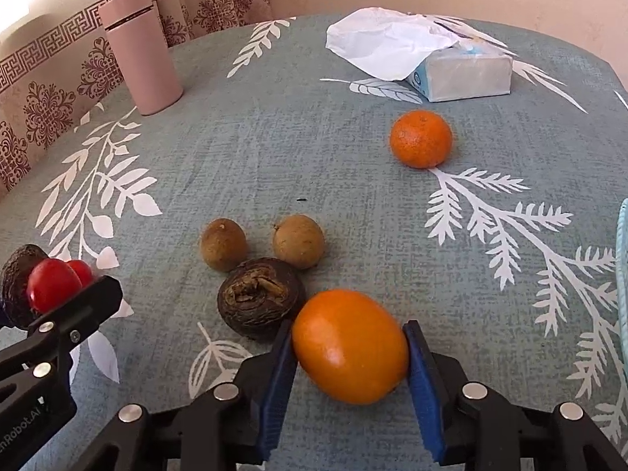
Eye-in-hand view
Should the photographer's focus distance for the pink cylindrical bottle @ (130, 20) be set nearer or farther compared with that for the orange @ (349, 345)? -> farther
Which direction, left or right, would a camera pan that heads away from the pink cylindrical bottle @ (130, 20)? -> right
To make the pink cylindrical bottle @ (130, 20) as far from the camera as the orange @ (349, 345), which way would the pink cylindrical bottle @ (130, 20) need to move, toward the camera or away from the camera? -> toward the camera
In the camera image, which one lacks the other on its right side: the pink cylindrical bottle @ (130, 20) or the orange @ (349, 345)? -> the orange
